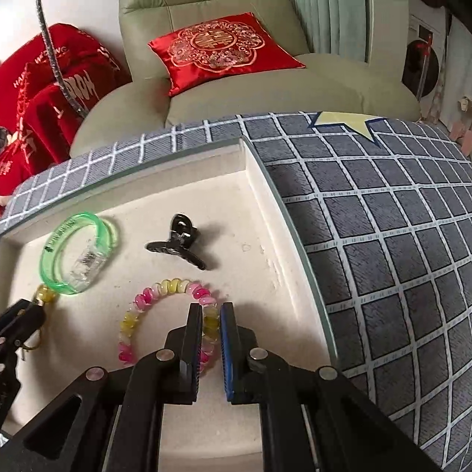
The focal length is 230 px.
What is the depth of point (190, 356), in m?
0.073
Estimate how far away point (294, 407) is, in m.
0.047
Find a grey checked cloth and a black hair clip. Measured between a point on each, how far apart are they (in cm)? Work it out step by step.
Grey checked cloth: at (403, 232), depth ≈ 13.2 cm
Black hair clip: at (182, 233), depth ≈ 14.6 cm
Difference in the image plane ≈ 17.2 cm
Depth difference = 14.6 - 13.2 = 1.4 cm
Straight-line distance = √(difference in the image plane² + depth difference²) = √(17.2² + 1.4²) = 17.3 cm
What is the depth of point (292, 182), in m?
0.171
